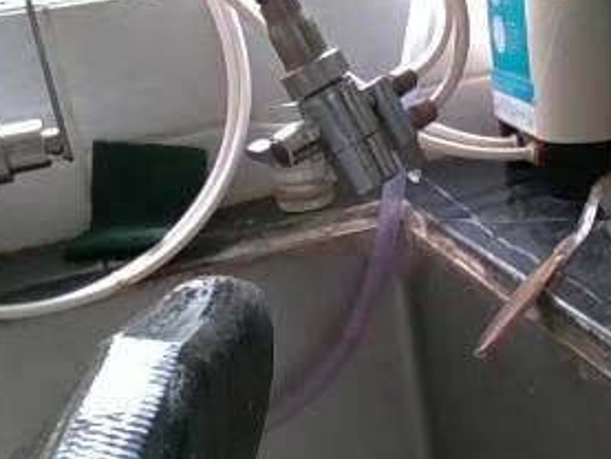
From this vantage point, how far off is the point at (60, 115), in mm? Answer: About 445 millimetres from the camera.
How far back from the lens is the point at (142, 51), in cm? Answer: It's about 48.3 centimetres away.
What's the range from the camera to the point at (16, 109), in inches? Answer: Close to 17.8 inches.
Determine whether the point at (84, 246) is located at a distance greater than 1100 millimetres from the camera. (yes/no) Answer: no
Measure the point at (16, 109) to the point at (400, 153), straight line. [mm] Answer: It's about 214 millimetres.
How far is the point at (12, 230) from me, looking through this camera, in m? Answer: Around 0.489 metres.
